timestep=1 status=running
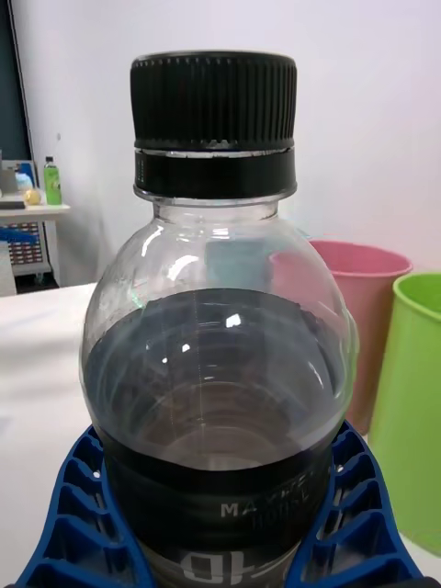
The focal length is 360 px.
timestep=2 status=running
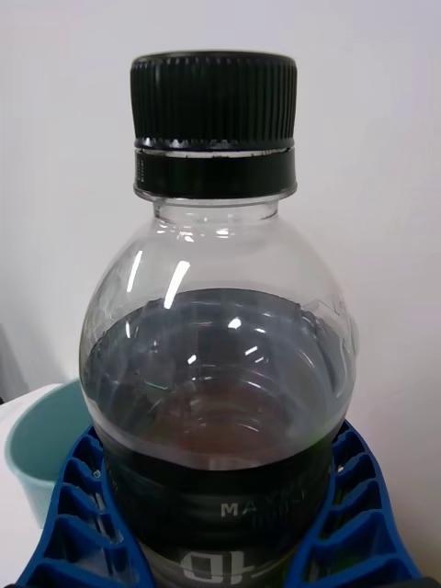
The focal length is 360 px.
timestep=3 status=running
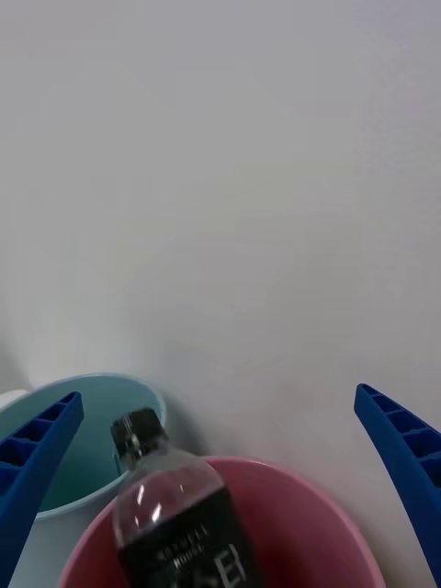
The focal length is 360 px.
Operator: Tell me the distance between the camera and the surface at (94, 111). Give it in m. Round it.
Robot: 0.30
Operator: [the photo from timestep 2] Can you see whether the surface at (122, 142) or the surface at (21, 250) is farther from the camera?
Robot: surface at (21, 250)
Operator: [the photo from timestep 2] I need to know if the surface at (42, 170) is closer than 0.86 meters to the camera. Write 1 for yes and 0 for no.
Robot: 1
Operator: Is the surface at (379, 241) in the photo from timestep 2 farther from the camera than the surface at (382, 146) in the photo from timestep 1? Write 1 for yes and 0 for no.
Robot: 0
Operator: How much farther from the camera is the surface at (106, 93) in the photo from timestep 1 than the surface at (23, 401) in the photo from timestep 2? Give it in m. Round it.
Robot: 0.56
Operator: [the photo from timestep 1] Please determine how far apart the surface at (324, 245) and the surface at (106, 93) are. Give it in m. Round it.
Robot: 1.20
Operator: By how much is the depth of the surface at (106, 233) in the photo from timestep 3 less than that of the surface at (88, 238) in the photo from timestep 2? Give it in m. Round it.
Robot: 0.12
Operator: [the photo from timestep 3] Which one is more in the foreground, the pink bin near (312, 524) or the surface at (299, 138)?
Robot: surface at (299, 138)
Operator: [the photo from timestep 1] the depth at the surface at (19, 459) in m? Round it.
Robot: 0.41
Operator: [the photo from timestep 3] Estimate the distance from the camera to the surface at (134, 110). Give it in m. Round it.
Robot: 0.27
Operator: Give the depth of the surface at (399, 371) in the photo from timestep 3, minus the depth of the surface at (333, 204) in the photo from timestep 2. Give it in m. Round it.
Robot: -0.04
